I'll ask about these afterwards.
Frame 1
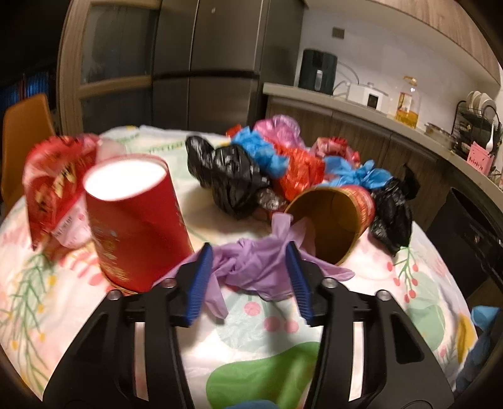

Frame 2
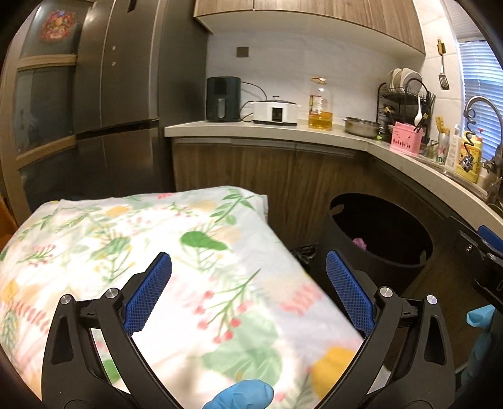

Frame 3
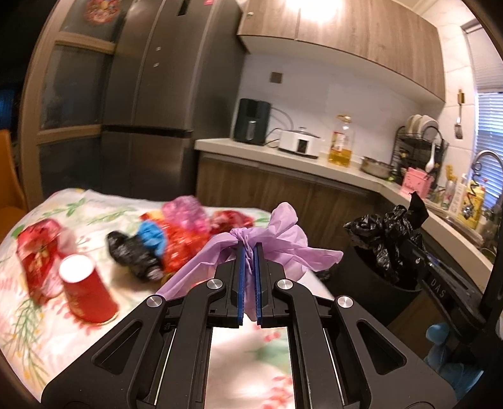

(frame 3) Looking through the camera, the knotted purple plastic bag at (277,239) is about 12.5 centimetres away.
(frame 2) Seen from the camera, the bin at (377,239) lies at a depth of 37.7 centimetres.
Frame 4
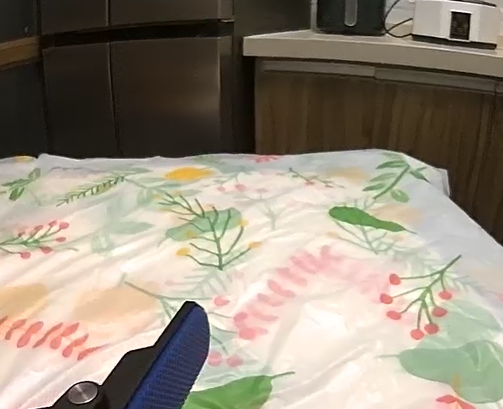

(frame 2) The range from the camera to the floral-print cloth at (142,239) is 30.8 centimetres.
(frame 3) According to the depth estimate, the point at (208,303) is 6.8 centimetres from the camera.
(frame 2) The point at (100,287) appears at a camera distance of 19.7 centimetres.
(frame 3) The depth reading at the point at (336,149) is 114.0 centimetres.
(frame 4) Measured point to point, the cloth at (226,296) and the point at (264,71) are 85.8 centimetres apart.
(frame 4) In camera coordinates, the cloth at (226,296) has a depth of 35.1 centimetres.
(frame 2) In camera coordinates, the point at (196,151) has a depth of 90.6 centimetres.
